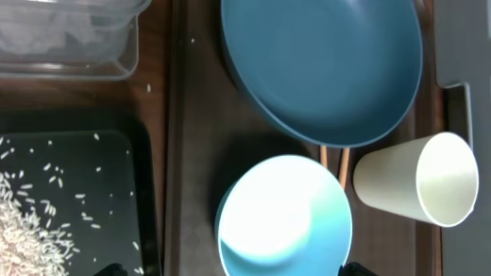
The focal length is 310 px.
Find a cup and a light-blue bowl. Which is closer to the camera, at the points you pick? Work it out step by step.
Cup: at (416, 176), depth: about 23.7 cm
Light-blue bowl: at (282, 226), depth: about 28.6 cm
Comparison: 23.7 < 28.6
Answer: cup
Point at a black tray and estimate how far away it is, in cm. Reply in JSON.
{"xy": [117, 188], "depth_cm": 23.8}
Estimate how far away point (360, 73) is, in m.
0.313
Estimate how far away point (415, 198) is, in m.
0.239
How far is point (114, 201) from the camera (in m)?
0.237
